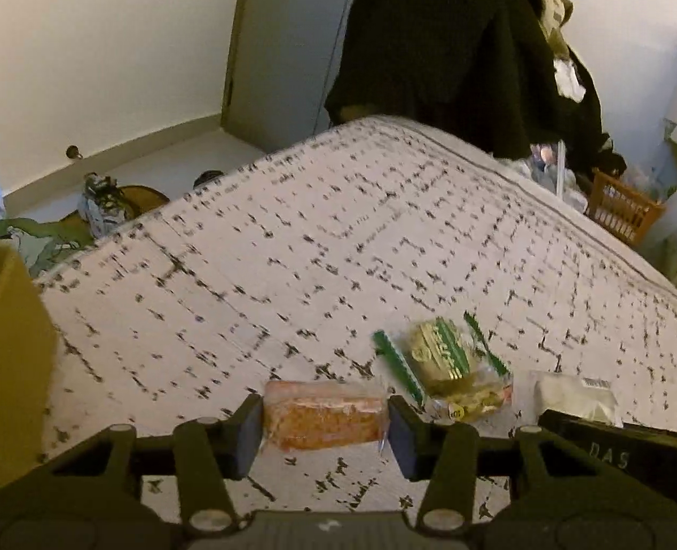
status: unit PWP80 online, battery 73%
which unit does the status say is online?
PWP80
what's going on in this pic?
A black gripper is holding a clear-wrapped orange-brown snack over a white patterned surface with other small packets on it.
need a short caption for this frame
Gripper holding a wrapped snack above a patterned cloth.
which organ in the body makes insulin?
The pancreas
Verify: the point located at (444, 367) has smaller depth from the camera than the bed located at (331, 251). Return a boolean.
True
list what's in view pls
A black gripper, several wrapped snacks, a black box, a patterned white surface, dark draped fabric, an orange basket and a door.
